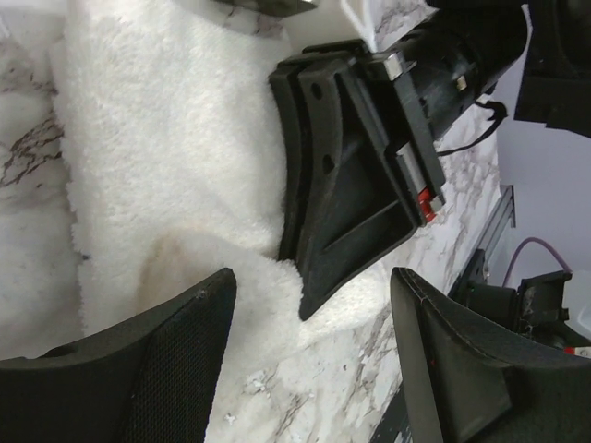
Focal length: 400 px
Compute the depth of the spot at (18, 153) in camera coordinates. Report lengths in centimetres.
=> 13.9
Where along the depth axis is the spot at (290, 285), counting from the camera? Report lengths in centimetres.
=> 20.0
How far into the scene is the spot at (498, 261), counting from the camera? Report lengths in centimetres.
=> 67.4
depth from camera for the spot at (394, 372)
Report lengths in centimetres.
=> 37.3
Can you measure the spot at (498, 261) to the spot at (290, 285)? Report lengths in centimetres.
=> 59.7
Distance from camera to the spot at (363, 391) minus distance to the spot at (19, 267): what is it? Report lengths in centimetres.
=> 18.7
Q: distance between the spot at (18, 153) and the spot at (43, 254)? Report lengths in centimetres.
=> 3.5
